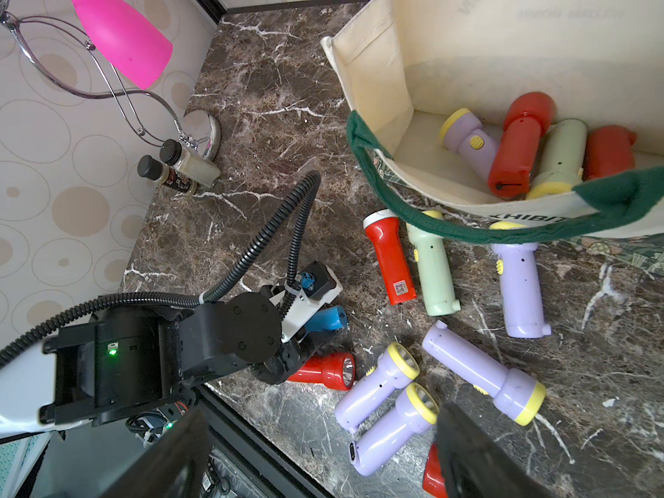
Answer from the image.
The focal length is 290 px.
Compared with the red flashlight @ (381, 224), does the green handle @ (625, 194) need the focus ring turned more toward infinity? no
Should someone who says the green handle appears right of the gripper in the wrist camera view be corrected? no
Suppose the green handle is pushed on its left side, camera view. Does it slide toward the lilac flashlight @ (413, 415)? no
